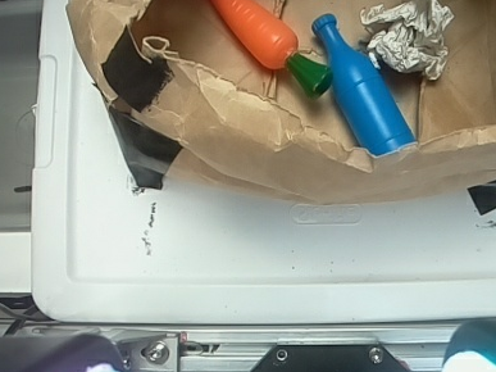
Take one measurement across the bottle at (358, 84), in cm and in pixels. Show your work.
Real span ≈ 3.1 cm
Edges: (335, 97), (379, 73)
Span in the image = √((379 − 335)² + (97 − 73)²) = 50 px
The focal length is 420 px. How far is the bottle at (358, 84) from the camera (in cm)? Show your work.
Distance = focal length × real span ÷ span in the image = 420 × 3.1 ÷ 50 = 26.0 cm
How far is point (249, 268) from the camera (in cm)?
28.2
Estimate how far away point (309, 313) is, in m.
0.277
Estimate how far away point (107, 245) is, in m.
0.286
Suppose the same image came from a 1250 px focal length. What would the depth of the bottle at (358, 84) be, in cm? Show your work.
Distance = focal length × real span ÷ span in the image = 1250 × 3.1 ÷ 50 = 77.5 cm
